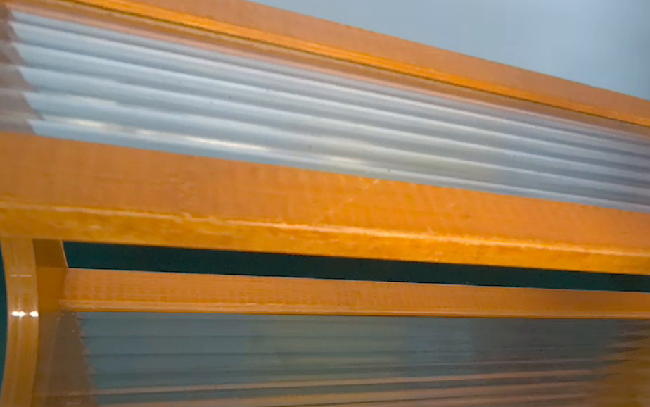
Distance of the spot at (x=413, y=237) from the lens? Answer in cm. 11.5 cm
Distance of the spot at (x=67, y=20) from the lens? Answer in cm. 14.5 cm
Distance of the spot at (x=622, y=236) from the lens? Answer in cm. 13.9 cm
